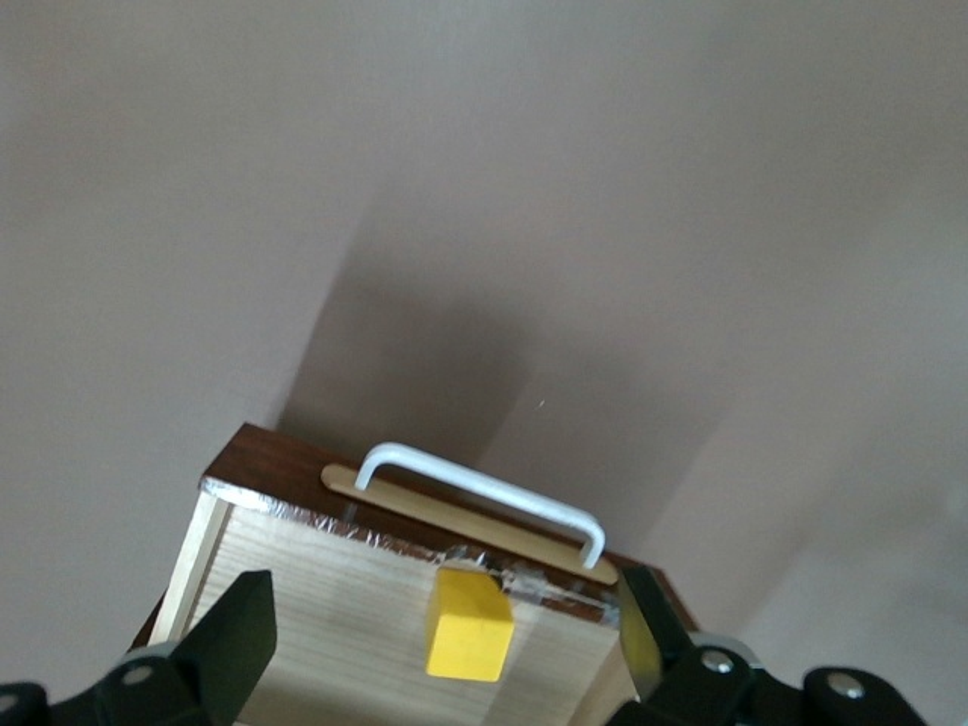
Question: By how much, and which way, is the handle seen at (487, 483) off to the side of the gripper (cm)?
Answer: Right by 1.3 cm.

Question: Quick one: fingertip distance to the block seen at (468, 622)?
[a] 32.8 cm [b] 21.2 cm
Answer: [b]

Question: Forward distance along the gripper's axis, fingertips to the handle seen at (487, 483)?
[a] 91.9 cm [b] 41.8 cm [c] 8.7 cm [d] 19.0 cm
Answer: [d]

